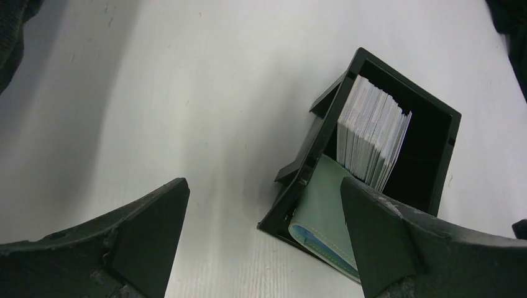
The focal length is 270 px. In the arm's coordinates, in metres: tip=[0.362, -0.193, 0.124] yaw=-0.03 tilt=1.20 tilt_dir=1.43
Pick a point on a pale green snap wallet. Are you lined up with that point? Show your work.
Pale green snap wallet: at (317, 226)
Going straight down, the gripper lands at: (233, 204)
Gap right in the image: about 0.053 m
Gap up in the image: about -0.021 m
Image right, in the arm's axes = (cos(yaw), sin(yaw)) = (cos(-0.03), sin(-0.03)) = (1.000, -0.030)
Image up, in the arm's axes = (-sin(yaw), cos(yaw)) = (0.030, 1.000)
Move = gap right * image right + gap up * image up = 0.053 * (1.000, -0.030) + (-0.021) * (0.030, 1.000) = (0.052, -0.023) m
Goal = tip + move = (0.362, -0.193) + (0.052, -0.023) = (0.414, -0.216) m
Length of the move = sqrt(0.052^2 + (-0.023)^2) = 0.057 m
Lined up (within 0.02 m)? 0.057 >= 0.02, so no
